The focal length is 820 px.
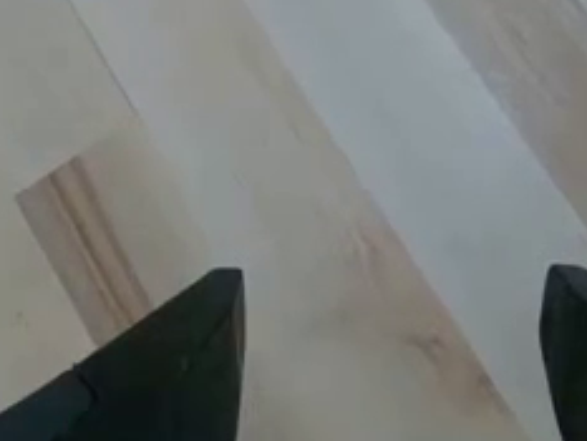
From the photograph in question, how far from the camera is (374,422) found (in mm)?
231

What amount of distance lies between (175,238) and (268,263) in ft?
0.09

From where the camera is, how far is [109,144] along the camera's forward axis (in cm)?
25.1

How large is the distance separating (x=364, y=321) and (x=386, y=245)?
22mm

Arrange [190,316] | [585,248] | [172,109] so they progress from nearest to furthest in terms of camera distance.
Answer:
[190,316], [585,248], [172,109]

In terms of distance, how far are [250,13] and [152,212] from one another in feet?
0.22

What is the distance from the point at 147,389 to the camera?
0.241ft

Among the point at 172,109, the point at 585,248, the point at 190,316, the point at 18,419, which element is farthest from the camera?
the point at 172,109

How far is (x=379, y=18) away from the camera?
242 millimetres

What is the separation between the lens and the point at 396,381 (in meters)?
0.23

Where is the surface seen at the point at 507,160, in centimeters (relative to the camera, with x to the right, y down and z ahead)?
(6.1, -1.7, 23.3)

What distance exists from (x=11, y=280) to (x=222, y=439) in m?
0.17

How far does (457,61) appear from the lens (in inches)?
9.35

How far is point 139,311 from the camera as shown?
0.24m

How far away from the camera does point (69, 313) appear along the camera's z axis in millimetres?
247

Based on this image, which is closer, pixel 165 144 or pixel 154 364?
pixel 154 364

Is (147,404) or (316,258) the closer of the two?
(147,404)

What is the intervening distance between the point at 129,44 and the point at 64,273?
0.235ft

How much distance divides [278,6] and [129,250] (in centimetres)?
8.5

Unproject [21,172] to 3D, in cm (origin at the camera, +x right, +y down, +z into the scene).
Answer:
(-8.2, -1.5, 25.4)

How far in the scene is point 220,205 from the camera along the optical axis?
0.24 metres

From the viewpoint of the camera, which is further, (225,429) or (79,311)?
(79,311)

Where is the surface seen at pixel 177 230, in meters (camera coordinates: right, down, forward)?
(-0.034, 0.003, 0.245)
